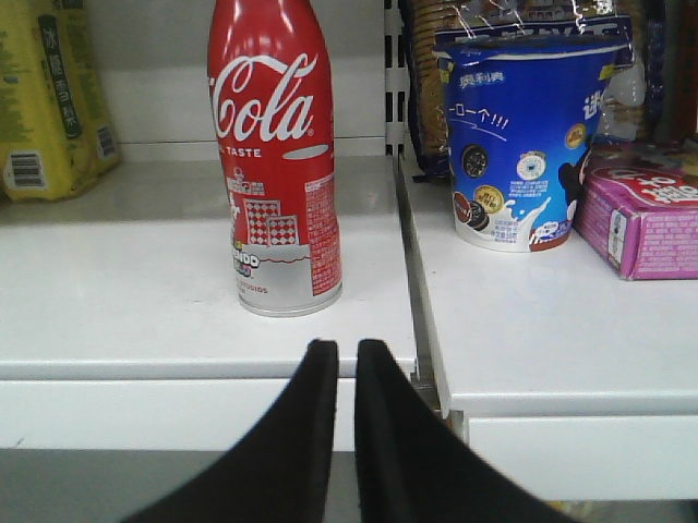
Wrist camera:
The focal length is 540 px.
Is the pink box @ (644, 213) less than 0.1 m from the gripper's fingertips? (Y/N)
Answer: N
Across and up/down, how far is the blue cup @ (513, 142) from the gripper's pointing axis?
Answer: 85 mm to the right, 21 mm up.
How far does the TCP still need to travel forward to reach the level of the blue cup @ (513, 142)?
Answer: Approximately 172 mm.
